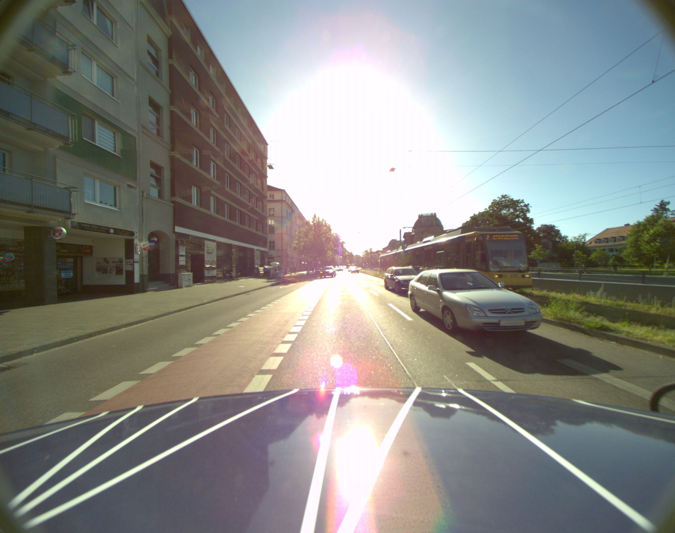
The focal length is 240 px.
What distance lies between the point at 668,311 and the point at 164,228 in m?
23.1

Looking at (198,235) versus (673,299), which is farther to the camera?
(198,235)

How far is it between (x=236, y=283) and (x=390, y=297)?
15443mm

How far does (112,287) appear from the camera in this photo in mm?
13335

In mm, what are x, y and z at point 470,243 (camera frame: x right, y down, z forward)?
(6492, -1245, 11657)

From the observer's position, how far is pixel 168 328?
282 inches

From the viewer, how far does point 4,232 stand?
32.0 feet

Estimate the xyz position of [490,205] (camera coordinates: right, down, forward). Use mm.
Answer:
(41140, -17062, 64200)

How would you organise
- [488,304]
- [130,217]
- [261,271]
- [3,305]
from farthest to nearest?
[261,271]
[130,217]
[3,305]
[488,304]

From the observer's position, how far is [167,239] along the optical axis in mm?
15950

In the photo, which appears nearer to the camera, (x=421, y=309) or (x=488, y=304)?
(x=488, y=304)

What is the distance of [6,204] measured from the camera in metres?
7.56

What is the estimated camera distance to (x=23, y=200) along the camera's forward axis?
789 cm

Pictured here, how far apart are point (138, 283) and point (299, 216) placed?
2013 inches

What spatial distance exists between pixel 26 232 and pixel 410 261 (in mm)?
21713

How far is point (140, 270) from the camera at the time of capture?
45.1 feet

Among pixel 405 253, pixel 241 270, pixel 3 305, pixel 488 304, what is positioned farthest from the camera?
pixel 241 270

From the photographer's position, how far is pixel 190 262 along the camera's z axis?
58.8 feet

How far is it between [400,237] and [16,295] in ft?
123

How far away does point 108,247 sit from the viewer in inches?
525

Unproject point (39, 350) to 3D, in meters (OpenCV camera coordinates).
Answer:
(-6.37, 1.74, 5.05)

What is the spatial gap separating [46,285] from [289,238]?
4347cm
